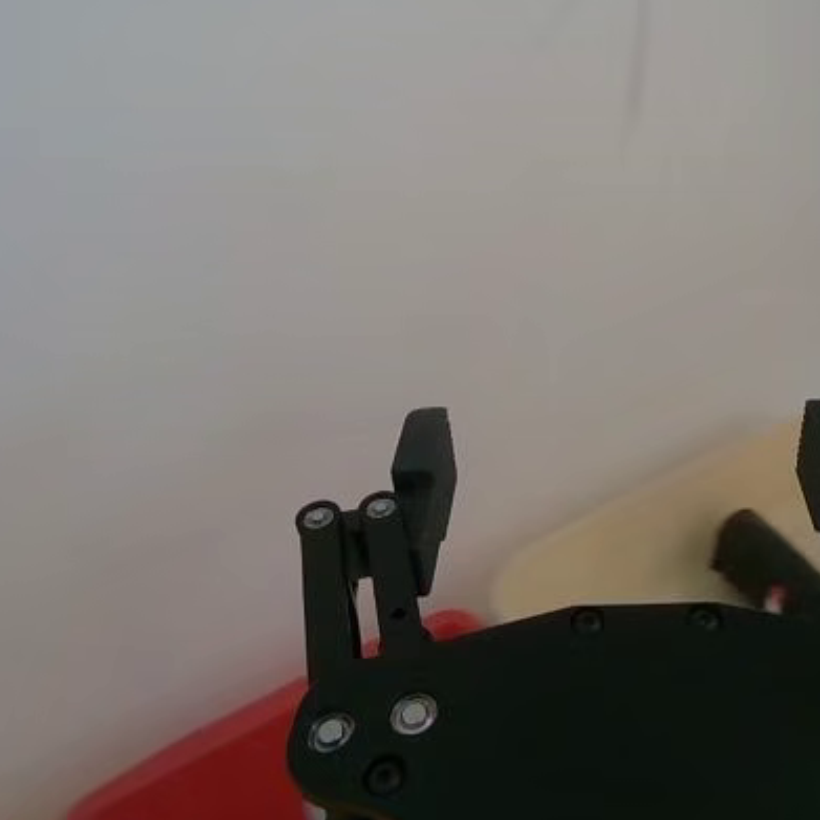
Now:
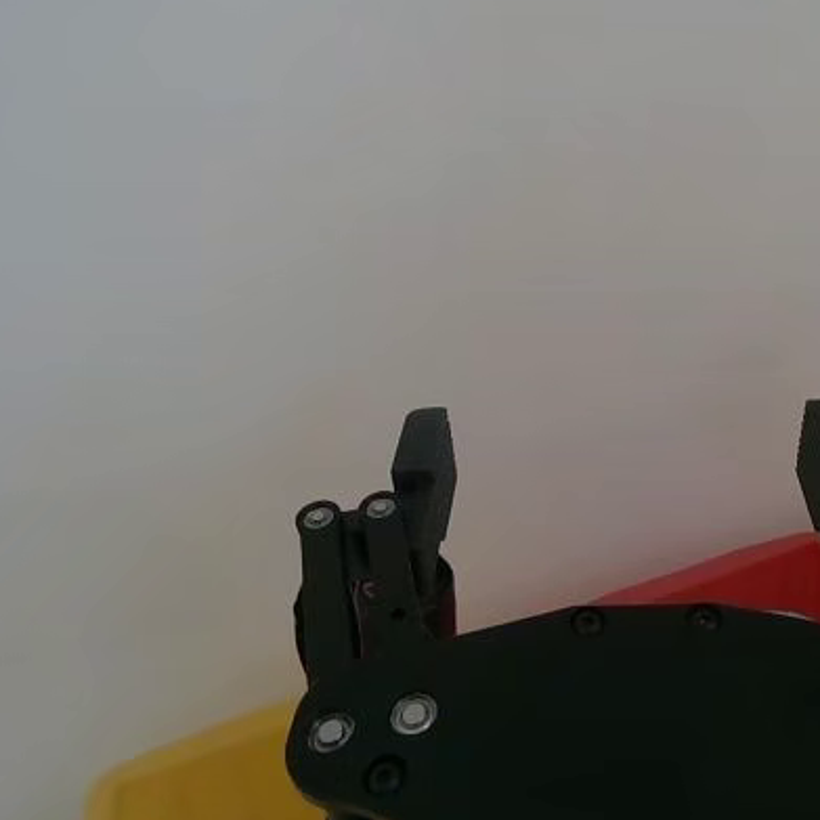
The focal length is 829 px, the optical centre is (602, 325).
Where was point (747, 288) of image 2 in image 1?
[356, 341]
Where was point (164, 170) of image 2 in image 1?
out of view
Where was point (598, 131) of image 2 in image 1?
[126, 164]
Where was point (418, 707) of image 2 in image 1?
on the gripper
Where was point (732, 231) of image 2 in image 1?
[330, 278]
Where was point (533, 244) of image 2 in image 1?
[40, 309]
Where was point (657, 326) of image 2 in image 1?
[240, 394]
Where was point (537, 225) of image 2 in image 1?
[45, 285]
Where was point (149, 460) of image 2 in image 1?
out of view
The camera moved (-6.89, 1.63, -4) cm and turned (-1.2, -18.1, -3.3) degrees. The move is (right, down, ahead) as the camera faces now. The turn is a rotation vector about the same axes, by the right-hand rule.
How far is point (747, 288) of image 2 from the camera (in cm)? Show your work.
In image 1: (356, 341)
Lens distortion: small
Without the rotation = (356, 341) rotated by (1.2, 18.1, 3.3) degrees = (625, 317)
Shift in x = 625 - 747 = -122 px
Pixels from centre = 625 - 602 = 23 px
Depth = (focal length * move right - pixels from centre * move ahead) / shift = (829 * (-6.89) - 23 * (-4)) / (-122) = (-5711.81 - (-92)) / (-122) = -5619.81 / (-122) = 46.1 cm
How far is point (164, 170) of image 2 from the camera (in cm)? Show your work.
In image 1: out of view, so can't triangulate
Depth by eye ≈ 30.7 cm
